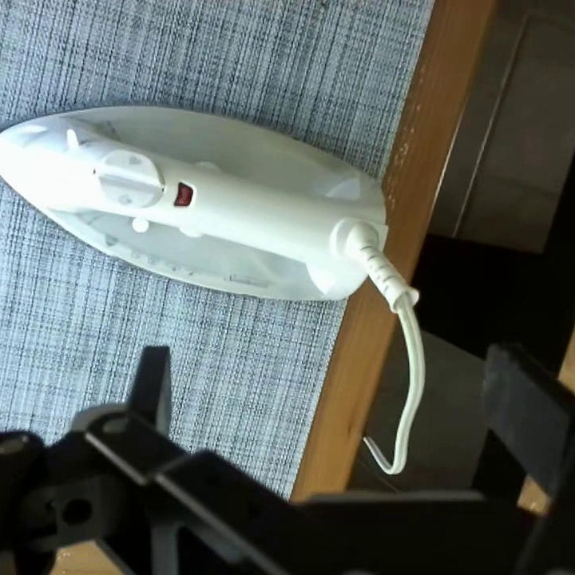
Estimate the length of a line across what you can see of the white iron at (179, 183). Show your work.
True size ~ 10.2 cm
Edges: (156, 272), (198, 114)
Size in the image = sqrt((198 - 156)**2 + (272 - 114)**2) = 163 px
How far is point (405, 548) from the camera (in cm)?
8.5
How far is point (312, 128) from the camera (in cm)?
41.1
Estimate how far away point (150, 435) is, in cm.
11.1
